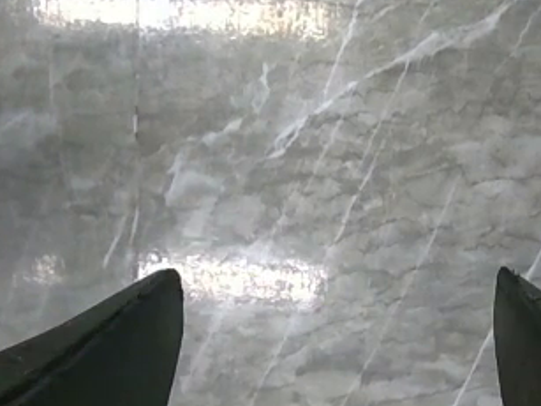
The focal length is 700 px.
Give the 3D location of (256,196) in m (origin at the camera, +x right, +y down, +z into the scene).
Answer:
(-0.005, -0.003, 0.284)

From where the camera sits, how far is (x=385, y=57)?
10.32 inches

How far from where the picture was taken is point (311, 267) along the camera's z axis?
28.4 cm

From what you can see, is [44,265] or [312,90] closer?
[312,90]

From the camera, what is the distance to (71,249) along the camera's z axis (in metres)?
0.307

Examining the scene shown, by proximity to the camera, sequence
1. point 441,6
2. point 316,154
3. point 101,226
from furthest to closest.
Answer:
point 101,226, point 316,154, point 441,6

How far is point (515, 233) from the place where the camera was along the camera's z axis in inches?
10.31

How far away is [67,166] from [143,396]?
18.9 centimetres

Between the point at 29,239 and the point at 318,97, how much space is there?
5.48 inches

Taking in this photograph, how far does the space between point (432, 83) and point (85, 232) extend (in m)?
0.157

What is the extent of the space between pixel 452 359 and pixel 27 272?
185 millimetres

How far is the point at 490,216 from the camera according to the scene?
0.863 feet

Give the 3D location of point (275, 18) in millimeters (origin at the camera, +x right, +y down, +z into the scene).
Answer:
(3, -71, 269)

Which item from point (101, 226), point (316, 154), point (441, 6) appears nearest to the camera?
point (441, 6)

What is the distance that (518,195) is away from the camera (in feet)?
0.850

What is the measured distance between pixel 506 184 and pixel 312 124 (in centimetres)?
7.9

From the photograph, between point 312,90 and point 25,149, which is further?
point 25,149

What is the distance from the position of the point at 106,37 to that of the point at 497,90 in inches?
6.13

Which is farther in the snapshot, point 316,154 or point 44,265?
point 44,265

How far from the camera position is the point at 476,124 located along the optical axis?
258mm

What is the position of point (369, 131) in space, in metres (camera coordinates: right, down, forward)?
(0.039, -0.028, 0.268)

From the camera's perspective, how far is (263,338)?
29.4 centimetres

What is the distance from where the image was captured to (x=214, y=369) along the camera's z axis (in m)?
0.302
